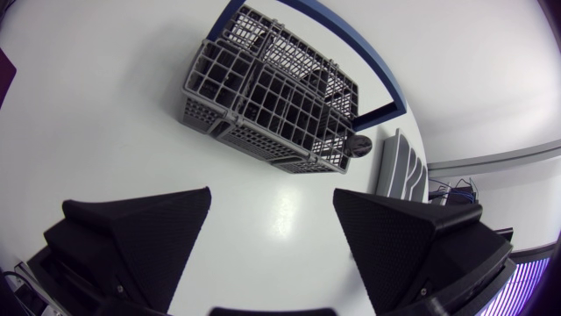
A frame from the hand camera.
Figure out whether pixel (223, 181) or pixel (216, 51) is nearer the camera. pixel (216, 51)
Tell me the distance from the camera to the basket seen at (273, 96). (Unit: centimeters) about 21.0 centimetres
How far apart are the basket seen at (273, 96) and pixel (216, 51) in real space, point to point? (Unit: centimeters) about 7.9 centimetres
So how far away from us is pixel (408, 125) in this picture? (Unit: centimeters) about 63.2 centimetres
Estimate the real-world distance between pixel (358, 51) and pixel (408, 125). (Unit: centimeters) about 66.3 centimetres
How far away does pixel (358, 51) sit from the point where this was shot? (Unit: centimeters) about 14.3 centimetres
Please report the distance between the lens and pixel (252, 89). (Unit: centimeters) about 19.4 centimetres
